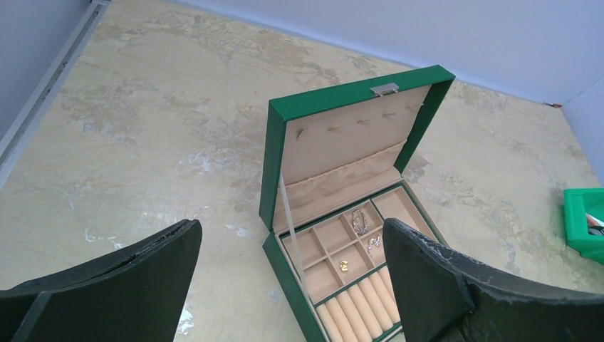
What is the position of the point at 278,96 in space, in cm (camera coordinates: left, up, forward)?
(5.0, 14.0, 55.5)

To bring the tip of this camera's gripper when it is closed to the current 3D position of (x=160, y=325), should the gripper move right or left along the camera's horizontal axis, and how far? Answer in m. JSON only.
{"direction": "left", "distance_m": 0.043}

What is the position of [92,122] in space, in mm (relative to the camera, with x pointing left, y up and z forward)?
(303, 72, 428)

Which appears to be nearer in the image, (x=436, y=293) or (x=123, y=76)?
(x=436, y=293)

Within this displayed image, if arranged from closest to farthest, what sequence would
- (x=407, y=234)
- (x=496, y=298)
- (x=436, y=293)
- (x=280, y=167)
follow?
(x=496, y=298)
(x=436, y=293)
(x=407, y=234)
(x=280, y=167)

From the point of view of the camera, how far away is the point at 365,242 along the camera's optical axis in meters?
0.415

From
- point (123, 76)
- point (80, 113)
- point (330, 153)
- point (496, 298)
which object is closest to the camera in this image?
point (496, 298)

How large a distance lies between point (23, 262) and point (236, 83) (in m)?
0.381

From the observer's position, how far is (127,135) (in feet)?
1.425

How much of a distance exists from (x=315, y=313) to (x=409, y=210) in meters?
0.216

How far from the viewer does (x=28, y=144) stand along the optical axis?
15.40 inches

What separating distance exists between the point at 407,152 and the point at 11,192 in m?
0.508

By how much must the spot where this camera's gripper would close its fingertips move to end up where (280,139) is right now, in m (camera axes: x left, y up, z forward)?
(0.015, 0.055, 0.117)

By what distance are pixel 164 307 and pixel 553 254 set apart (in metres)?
0.693

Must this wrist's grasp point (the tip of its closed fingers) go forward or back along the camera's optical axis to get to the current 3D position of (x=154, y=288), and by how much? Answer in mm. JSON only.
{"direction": "back", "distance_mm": 47}

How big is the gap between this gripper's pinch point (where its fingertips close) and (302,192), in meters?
0.220

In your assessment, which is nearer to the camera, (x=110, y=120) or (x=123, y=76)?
(x=110, y=120)

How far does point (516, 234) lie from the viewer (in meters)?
0.562

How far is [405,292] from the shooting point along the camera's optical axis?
11.5 cm

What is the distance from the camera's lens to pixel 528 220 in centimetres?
58.8

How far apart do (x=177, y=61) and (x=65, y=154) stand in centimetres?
23.3

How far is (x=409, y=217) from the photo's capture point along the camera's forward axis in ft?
1.507

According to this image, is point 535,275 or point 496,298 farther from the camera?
point 535,275

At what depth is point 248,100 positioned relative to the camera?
0.530m

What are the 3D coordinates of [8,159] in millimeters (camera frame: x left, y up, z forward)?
(374, 18, 381)

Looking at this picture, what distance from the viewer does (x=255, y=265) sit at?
1.314 feet

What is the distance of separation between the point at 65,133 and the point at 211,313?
31.1 cm
